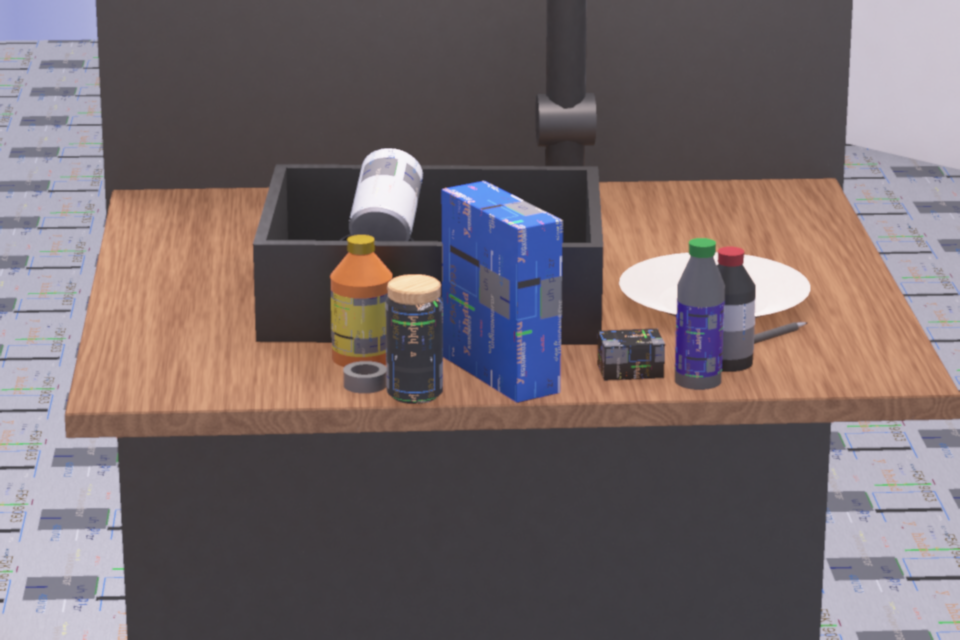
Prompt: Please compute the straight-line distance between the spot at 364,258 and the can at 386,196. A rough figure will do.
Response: about 0.2 meters

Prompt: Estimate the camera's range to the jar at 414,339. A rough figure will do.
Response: about 3.0 meters

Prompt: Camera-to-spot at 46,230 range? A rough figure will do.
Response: about 6.1 meters

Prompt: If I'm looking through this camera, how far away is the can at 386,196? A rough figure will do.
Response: about 3.2 meters

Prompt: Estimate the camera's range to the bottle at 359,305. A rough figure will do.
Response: about 3.1 meters

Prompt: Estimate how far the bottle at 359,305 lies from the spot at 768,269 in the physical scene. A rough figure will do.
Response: about 0.6 meters

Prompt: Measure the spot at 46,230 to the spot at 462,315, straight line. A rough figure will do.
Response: about 3.2 meters

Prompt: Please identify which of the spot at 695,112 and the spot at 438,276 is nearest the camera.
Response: the spot at 438,276

